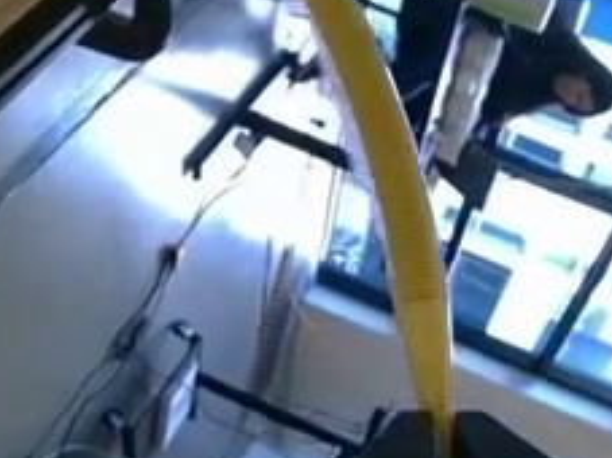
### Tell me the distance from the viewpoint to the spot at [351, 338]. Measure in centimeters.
Looks like 508.3 cm.

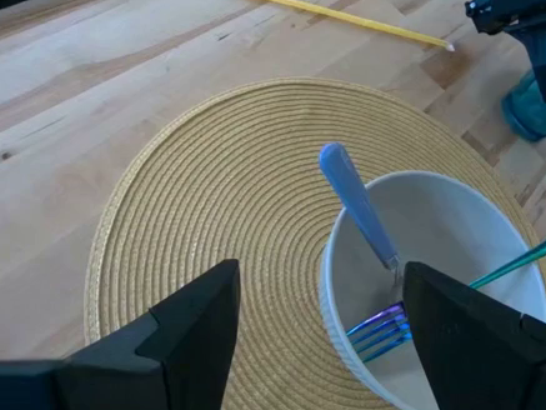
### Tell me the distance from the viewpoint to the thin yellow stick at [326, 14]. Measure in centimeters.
Looks like 46.0 cm.

